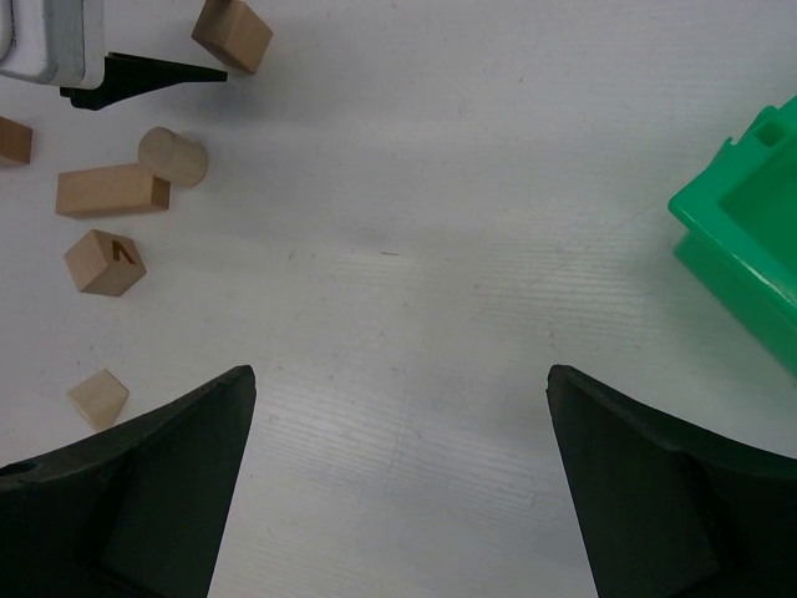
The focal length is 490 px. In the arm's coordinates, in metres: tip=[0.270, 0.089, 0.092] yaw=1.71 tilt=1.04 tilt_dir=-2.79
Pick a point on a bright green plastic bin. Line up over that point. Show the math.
Bright green plastic bin: pixel (742, 248)
Going straight down, the gripper lands at: (477, 366)
Gap right in the picture ≈ 0.099 m
Gap up in the picture ≈ 0.035 m
Picture right, in the arm's axes = (cos(yaw), sin(yaw)) = (cos(1.71), sin(1.71)) = (-0.139, 0.990)
Picture up, in the arm's axes = (-sin(yaw), cos(yaw)) = (-0.990, -0.139)
Move = gap right × picture right + gap up × picture up = 0.099 × (-0.139, 0.990) + 0.035 × (-0.990, -0.139) = (-0.048, 0.093) m
Goal = tip + move = (0.270, 0.089) + (-0.048, 0.093) = (0.222, 0.182) m
Length of the move = √((-0.048)² + 0.093²) = 0.105 m
Already lined up (within 0.02 m)? 0.105 ≥ 0.02, so no
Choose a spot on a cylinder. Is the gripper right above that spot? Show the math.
Cylinder: pixel (176, 158)
Going straight down, the gripper lands at: (477, 366)
Gap right in the picture ≈ -0.183 m
Gap up in the picture ≈ 0.129 m
Picture right, in the arm's axes = (cos(yaw), sin(yaw)) = (cos(1.71), sin(1.71)) = (-0.139, 0.990)
Picture up, in the arm's axes = (-sin(yaw), cos(yaw)) = (-0.990, -0.139)
Move = gap right × picture right + gap up × picture up = -0.183 × (-0.139, 0.990) + 0.129 × (-0.990, -0.139) = (-0.102, -0.199) m
Goal = tip + move = (0.270, 0.089) + (-0.102, -0.199) = (0.168, -0.110) m
Length of the move = √((-0.102)² + (-0.199)²) = 0.224 m
Lined up (within 0.02 m)? 0.224 ≥ 0.02, so no
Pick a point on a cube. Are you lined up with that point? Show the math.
Cube: pixel (103, 262)
Going straight down, the gripper lands at: (477, 366)
Gap right in the picture ≈ -0.232 m
Gap up in the picture ≈ 0.066 m
Picture right, in the arm's axes = (cos(yaw), sin(yaw)) = (cos(1.71), sin(1.71)) = (-0.139, 0.990)
Picture up, in the arm's axes = (-sin(yaw), cos(yaw)) = (-0.990, -0.139)
Move = gap right × picture right + gap up × picture up = -0.232 × (-0.139, 0.990) + 0.066 × (-0.990, -0.139) = (-0.033, -0.239) m
Goal = tip + move = (0.270, 0.089) + (-0.033, -0.239) = (0.237, -0.150) m
Length of the move = √((-0.033)² + (-0.239)²) = 0.241 m
Lined up (within 0.02 m)? 0.241 ≥ 0.02, so no
